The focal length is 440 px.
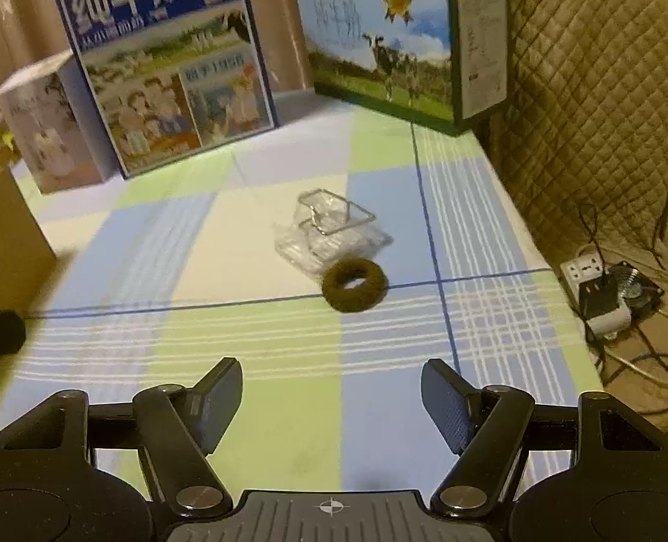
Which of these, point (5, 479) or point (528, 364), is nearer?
point (5, 479)

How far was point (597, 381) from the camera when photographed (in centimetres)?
24.8

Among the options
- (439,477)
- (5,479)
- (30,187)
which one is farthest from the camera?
(30,187)

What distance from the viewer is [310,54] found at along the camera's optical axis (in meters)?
0.62

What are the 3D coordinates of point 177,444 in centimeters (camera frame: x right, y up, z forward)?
(-2.7, -3.0, 7.1)

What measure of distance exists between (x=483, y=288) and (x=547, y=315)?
0.177 feet

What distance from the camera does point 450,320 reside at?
1.016ft

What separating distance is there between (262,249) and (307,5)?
388 millimetres

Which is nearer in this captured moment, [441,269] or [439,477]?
[439,477]

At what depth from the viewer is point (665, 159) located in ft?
2.15

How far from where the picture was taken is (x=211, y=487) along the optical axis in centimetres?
6.0

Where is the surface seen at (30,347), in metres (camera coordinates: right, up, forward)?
(-0.288, -0.075, 0.352)

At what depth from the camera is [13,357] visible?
345mm

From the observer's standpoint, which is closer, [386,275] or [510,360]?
[510,360]

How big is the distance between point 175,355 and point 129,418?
258 millimetres

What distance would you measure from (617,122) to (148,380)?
0.78 m

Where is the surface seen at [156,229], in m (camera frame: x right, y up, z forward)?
(-0.193, 0.044, 0.459)

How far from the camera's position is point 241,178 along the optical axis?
0.51m

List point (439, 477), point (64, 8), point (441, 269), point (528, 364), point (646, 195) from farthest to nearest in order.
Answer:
1. point (646, 195)
2. point (64, 8)
3. point (441, 269)
4. point (528, 364)
5. point (439, 477)

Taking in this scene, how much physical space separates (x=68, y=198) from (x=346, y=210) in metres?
0.42

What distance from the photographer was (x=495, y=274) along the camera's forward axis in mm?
336

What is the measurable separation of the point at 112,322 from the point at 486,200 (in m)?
0.36

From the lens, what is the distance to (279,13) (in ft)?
4.26
